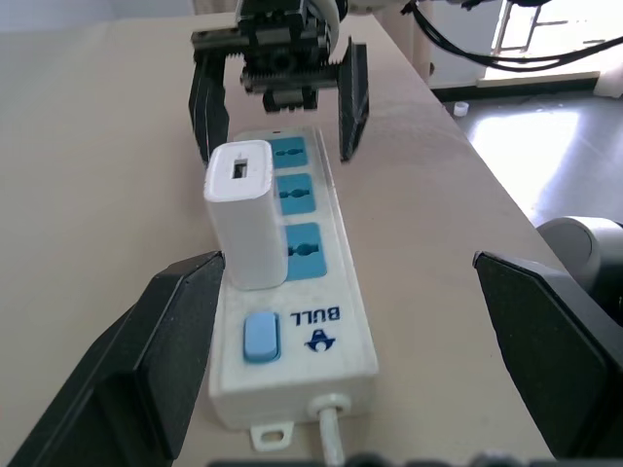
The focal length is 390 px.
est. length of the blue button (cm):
2
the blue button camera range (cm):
14
